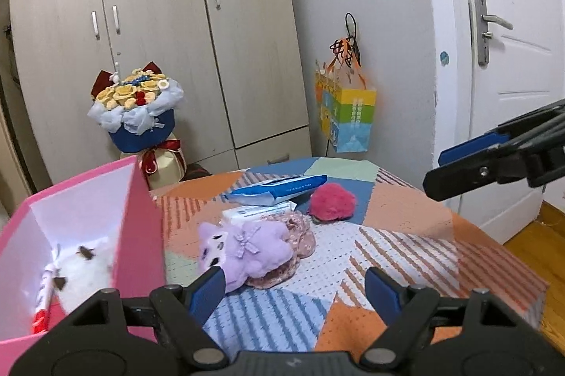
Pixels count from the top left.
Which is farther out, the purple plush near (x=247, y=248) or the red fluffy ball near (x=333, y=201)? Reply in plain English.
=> Measured from the camera, the farther of the purple plush near (x=247, y=248) and the red fluffy ball near (x=333, y=201) is the red fluffy ball.
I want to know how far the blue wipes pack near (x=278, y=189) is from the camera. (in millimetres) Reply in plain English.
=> Relative to the camera, the blue wipes pack near (x=278, y=189) sits at a depth of 343 millimetres.
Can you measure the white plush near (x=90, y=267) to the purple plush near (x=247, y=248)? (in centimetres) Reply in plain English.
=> Between the white plush near (x=90, y=267) and the purple plush near (x=247, y=248), the distance is 15.6 centimetres.
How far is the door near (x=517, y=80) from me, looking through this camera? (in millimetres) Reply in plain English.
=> From the lens, the door near (x=517, y=80) is about 679 millimetres away.
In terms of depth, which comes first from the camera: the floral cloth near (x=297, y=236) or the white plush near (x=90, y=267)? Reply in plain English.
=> The floral cloth near (x=297, y=236) and the white plush near (x=90, y=267) differ in depth, and the closer of them is the white plush.
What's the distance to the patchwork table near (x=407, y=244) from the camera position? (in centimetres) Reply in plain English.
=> The depth of the patchwork table near (x=407, y=244) is 31.3 centimetres.
